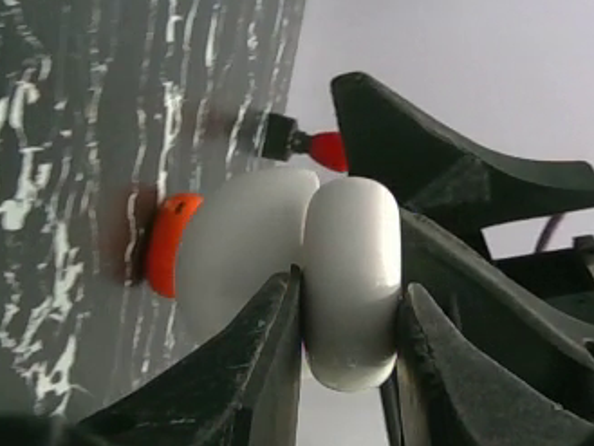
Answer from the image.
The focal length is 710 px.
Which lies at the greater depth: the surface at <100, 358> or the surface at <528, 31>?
surface at <528, 31>
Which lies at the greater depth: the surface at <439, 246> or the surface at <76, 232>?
surface at <76, 232>
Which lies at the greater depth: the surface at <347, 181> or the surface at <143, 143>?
surface at <143, 143>
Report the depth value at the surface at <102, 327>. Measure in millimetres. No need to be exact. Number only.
286
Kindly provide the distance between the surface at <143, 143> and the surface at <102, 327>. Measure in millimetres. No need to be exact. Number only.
74
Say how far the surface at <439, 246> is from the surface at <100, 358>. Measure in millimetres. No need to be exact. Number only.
167
